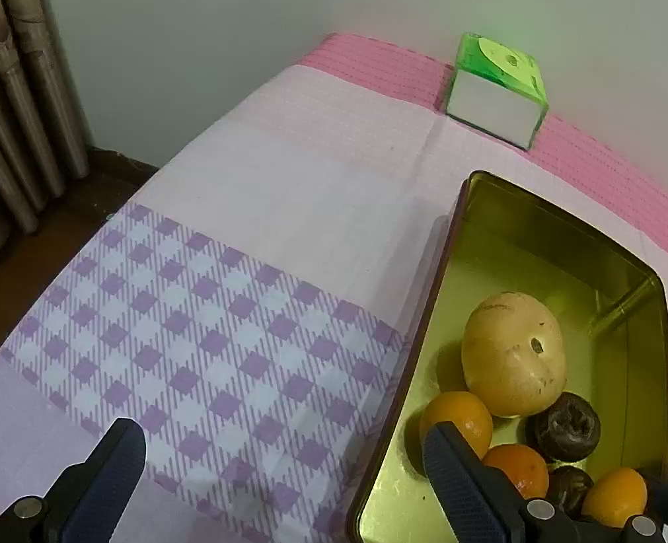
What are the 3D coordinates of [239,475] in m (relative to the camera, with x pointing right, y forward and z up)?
(-0.043, 0.170, -0.096)

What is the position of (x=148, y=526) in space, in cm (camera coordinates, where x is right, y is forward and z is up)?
(-8.4, 14.8, -11.9)

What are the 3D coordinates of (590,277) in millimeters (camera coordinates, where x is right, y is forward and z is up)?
(200, 271, 0)

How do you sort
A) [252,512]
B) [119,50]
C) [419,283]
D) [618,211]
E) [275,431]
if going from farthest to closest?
[119,50]
[618,211]
[419,283]
[275,431]
[252,512]

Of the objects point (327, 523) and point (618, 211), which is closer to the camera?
point (327, 523)

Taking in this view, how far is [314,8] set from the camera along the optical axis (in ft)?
1.538

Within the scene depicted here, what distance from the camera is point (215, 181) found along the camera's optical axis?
0.907 ft

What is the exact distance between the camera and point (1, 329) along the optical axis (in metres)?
0.676

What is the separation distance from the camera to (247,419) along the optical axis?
187 millimetres

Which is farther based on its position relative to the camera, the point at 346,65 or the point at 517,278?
the point at 346,65

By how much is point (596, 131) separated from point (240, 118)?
1.413 ft

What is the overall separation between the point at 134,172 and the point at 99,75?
28.3 centimetres

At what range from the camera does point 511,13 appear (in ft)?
1.221

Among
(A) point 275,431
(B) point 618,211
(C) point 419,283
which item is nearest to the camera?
(A) point 275,431

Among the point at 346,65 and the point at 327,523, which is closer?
the point at 327,523

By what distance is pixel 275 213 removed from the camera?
266 millimetres

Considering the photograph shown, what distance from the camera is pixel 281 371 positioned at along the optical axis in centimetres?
20.4

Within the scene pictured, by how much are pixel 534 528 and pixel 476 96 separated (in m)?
0.374

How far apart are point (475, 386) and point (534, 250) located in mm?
145

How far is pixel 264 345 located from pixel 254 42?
52.2 cm

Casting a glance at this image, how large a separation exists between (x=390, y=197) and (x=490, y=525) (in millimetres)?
247

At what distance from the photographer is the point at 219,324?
0.702 feet

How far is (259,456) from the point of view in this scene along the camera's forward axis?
0.583 feet
